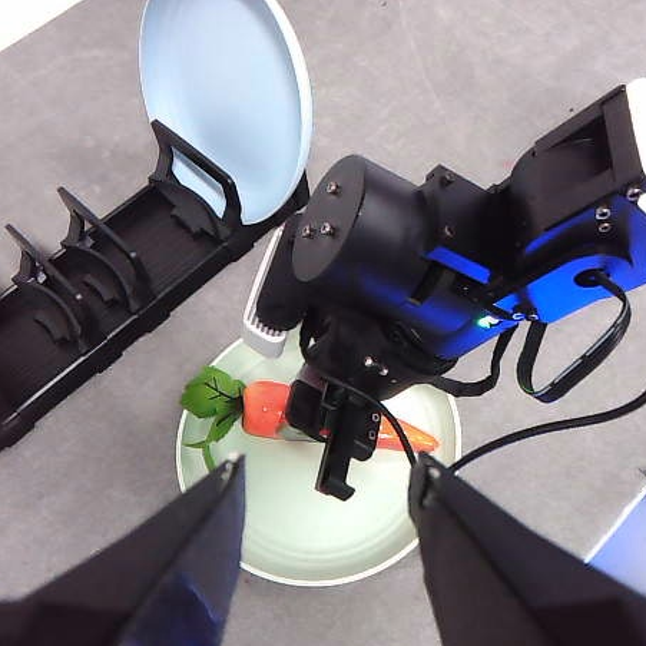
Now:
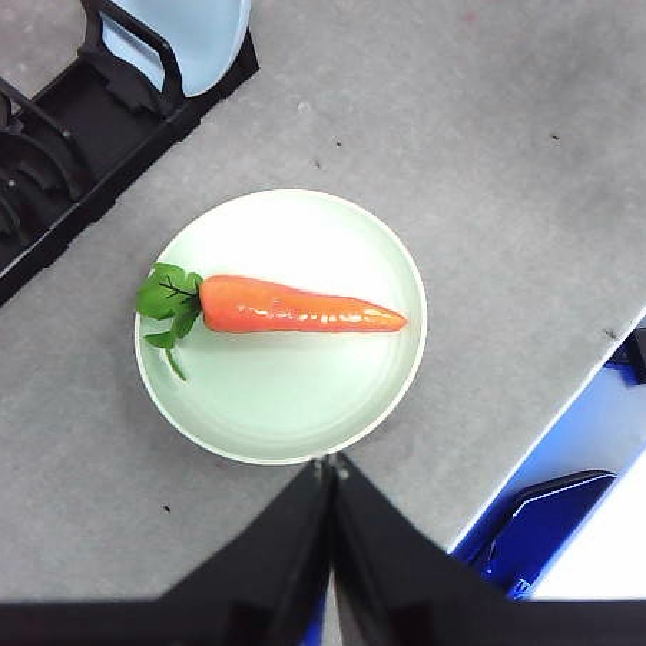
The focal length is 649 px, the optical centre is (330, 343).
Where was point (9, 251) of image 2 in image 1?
[67, 356]
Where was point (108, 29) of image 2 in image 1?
[178, 162]
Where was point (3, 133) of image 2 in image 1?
[73, 248]
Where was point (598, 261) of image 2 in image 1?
[631, 398]
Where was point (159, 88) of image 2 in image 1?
[220, 215]
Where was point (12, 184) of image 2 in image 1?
[78, 296]
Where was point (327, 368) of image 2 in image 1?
[360, 488]
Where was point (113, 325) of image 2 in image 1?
[157, 432]
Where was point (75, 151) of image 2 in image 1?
[138, 269]
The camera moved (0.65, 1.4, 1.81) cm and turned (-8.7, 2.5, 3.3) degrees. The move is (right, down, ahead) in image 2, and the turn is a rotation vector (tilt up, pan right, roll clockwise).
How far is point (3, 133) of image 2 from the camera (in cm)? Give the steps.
In image 1: (73, 248)
Lens distortion: small
With the camera's turn undone = (73, 248) rotated by (8.7, -2.5, -3.3) degrees = (22, 158)
Parallax in y = 158 - 133 = 25 px
Pixels from centre = 158 - 343 = -185 px
Depth = (focal length * move down - pixels from centre * move ahead) / parallax = (649 * 1.4 - (-185) * 1.81) / 25 = (908.6 - (-334.85)) / 25 = 1243.45 / 25 = 49.7 cm
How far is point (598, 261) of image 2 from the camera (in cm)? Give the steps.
In image 1: (631, 398)
Lens distortion: small
With the camera's turn undone = (631, 398) rotated by (8.7, -2.5, -3.3) degrees = (597, 283)
Parallax in y = 283 - 261 = 22 px
Pixels from centre = 283 - 343 = -60 px
Depth = (focal length * move down - pixels from centre * move ahead) / parallax = (649 * 1.4 - (-60) * 1.81) / 22 = (908.6 - (-108.6)) / 22 = 1017.2 / 22 = 46.2 cm
